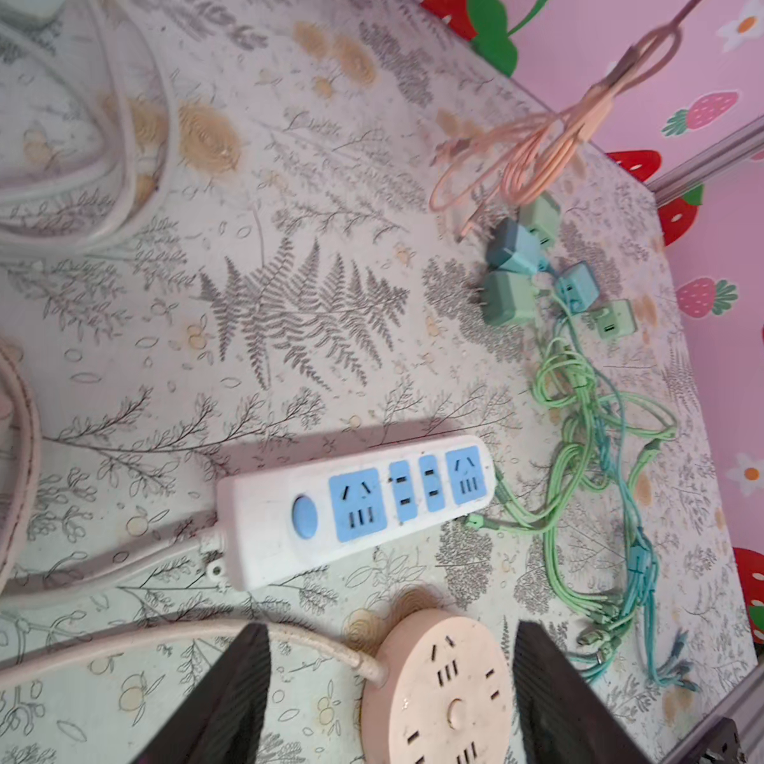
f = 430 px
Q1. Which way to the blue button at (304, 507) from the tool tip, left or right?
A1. Left.

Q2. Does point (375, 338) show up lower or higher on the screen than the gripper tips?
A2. Higher.

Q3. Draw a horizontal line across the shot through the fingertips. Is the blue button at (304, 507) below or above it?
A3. Above.

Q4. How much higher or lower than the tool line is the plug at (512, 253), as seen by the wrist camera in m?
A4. Up by 0.024 meters.

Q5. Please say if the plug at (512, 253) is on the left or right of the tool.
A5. Right.

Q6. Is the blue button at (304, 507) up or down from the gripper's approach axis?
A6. Down.

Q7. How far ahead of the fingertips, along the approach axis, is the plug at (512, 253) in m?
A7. 0.349 meters.

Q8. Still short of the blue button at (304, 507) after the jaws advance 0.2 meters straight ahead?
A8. No.

